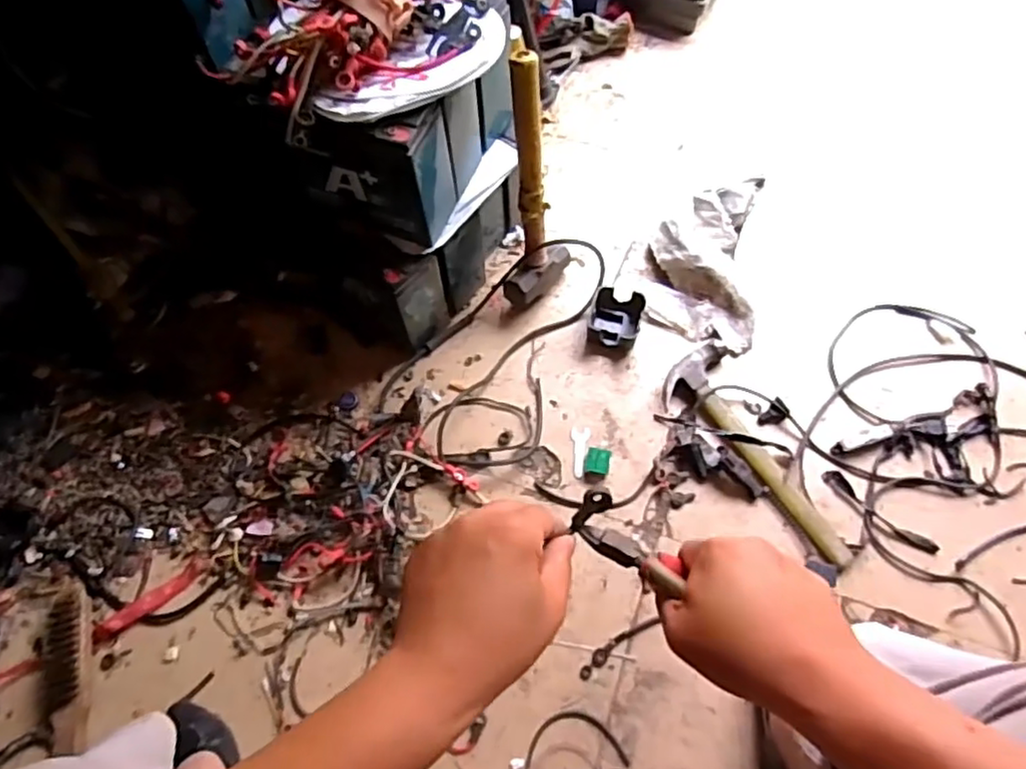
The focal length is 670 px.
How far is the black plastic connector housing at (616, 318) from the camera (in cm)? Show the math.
Opposite edges: (634, 292), (619, 349)
Actual span ≈ 8.4 cm
Span in the image = √((634 − 619)² + (349 − 292)²) = 59 px
Depth = focal length × actual span ÷ span in the image = 670 × 8.4 ÷ 59 = 95.4 cm
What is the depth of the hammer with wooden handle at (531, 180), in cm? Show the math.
Opposite edges: (531, 51), (524, 310)
Actual span ≈ 33.4 cm
Span in the image = √((531 − 524)² + (310 − 51)²) = 259 px
Depth = focal length × actual span ÷ span in the image = 670 × 33.4 ÷ 259 = 86.4 cm
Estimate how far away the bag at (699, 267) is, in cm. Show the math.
Opposite edges: (732, 184), (731, 355)
Actual span ≈ 25.4 cm
Span in the image = √((732 − 731)² + (355 − 184)²) = 171 px
Depth = focal length × actual span ÷ span in the image = 670 × 25.4 ÷ 171 = 99.5 cm
